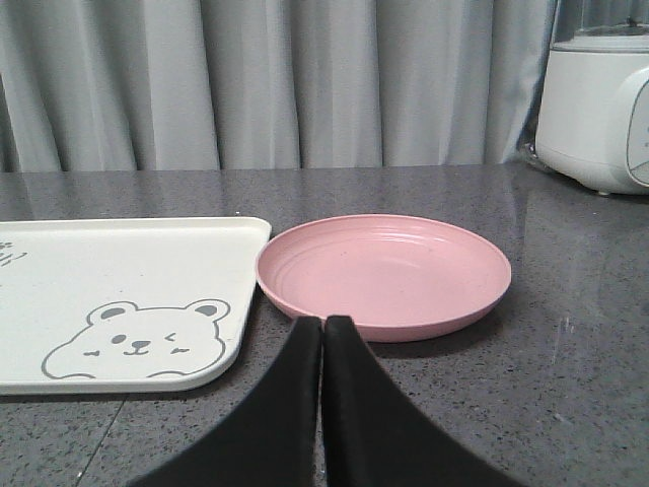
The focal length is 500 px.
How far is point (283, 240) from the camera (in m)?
0.444
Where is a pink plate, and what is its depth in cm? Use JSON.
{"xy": [413, 278], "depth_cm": 41.2}
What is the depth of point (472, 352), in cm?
32.7
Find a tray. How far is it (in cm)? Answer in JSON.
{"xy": [116, 304], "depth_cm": 38.7}
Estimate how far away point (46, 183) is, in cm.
73.9
